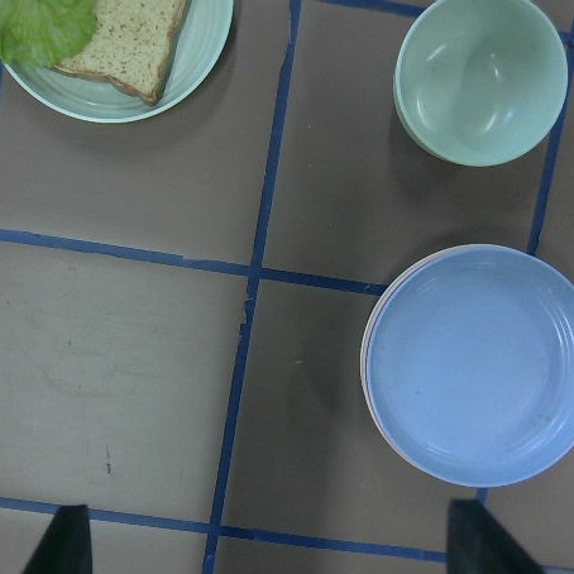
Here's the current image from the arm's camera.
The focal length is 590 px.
How far ahead of the fingertips, along the gripper's axis, is the cream-white plate seen at (85, 100) (cm)? Leave out the unit.
Answer:
35.6
Which side of the fingers is the blue plate seen at (484, 354) on, and how far over (cm)? Leave out the unit. Count right as positive.
Answer:
+22.4
I'm aiming for the cream-white plate seen at (85, 100): left or right from here?
Answer:
left
